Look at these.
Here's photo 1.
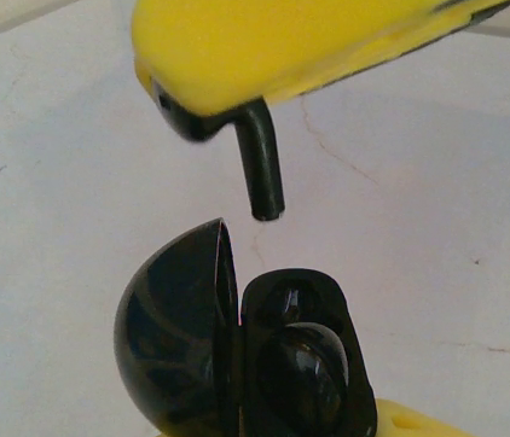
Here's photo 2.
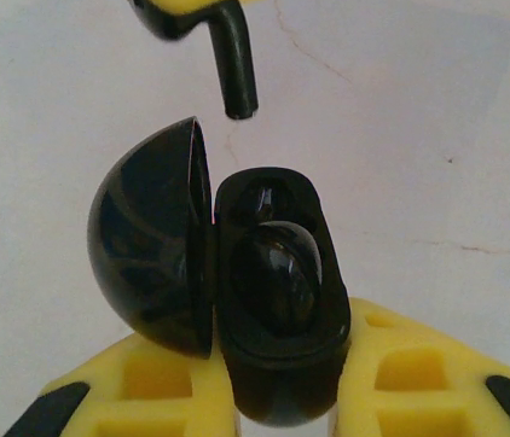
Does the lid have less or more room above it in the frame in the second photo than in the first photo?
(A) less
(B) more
(A) less
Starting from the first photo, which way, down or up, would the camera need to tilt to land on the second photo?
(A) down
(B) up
(A) down
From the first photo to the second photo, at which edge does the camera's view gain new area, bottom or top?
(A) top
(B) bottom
(B) bottom
